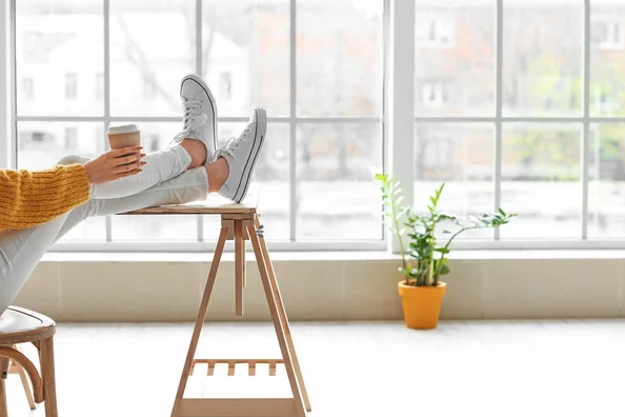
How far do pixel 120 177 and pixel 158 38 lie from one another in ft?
7.74

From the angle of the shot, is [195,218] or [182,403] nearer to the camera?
[182,403]

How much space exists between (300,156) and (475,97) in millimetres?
989

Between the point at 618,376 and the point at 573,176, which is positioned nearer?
the point at 618,376

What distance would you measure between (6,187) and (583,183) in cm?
335

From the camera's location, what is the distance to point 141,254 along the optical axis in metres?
4.68

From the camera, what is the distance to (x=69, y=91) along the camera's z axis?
474cm

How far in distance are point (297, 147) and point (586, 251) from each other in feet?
5.42

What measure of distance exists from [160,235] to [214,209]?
2165 mm

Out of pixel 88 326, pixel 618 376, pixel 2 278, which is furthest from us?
pixel 88 326

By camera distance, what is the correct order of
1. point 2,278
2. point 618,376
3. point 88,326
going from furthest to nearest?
point 88,326, point 618,376, point 2,278

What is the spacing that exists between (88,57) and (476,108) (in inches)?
81.6

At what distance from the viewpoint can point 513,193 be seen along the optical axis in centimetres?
485

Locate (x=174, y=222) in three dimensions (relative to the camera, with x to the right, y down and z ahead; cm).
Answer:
(-74, 8, 481)

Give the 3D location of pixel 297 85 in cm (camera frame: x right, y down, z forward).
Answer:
(-8, -65, 477)

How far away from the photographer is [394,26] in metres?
4.61

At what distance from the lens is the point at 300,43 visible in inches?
187

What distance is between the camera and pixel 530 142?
191 inches

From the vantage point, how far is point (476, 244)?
4793 millimetres

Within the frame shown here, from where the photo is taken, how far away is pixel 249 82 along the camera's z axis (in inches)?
188

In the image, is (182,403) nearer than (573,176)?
Yes

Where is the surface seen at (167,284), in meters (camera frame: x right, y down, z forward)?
(-0.72, 0.38, 4.48)

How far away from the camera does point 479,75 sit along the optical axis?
189 inches
